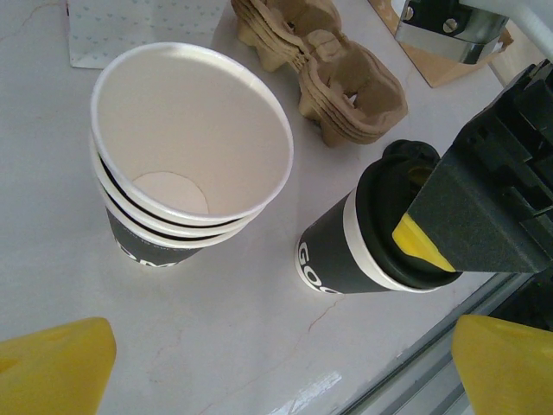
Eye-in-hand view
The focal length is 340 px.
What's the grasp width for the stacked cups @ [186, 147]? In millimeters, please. 90 mm
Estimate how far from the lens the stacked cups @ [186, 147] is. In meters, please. 0.220 m
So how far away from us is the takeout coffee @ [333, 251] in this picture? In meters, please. 0.241 m
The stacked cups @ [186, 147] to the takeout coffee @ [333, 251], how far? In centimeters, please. 12.3 cm
